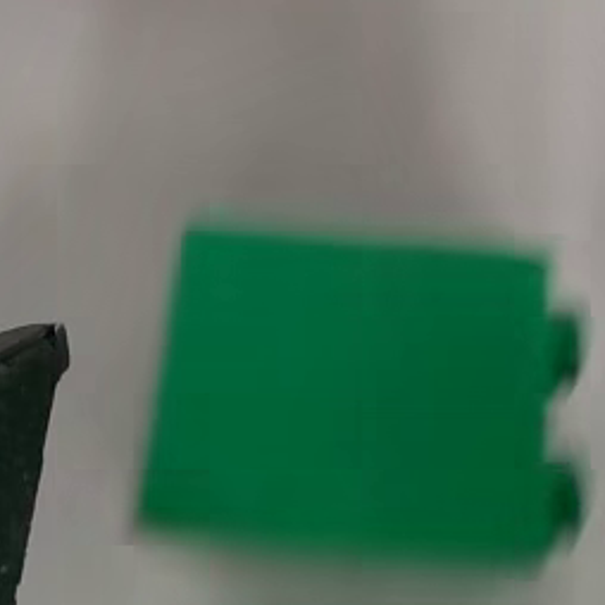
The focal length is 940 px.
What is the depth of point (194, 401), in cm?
9.9
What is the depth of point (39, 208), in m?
0.138
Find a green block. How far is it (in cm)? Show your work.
Location: (353, 396)
Edges: (162, 378), (546, 415)
Size in the image = √((546 - 162)² + (415 - 378)²) = 386 px
Real size ≈ 4.1 cm
Depth = focal length × real size / size in the image = 940 × 4.1 / 386 = 10.0 cm
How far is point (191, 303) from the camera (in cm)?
10.3
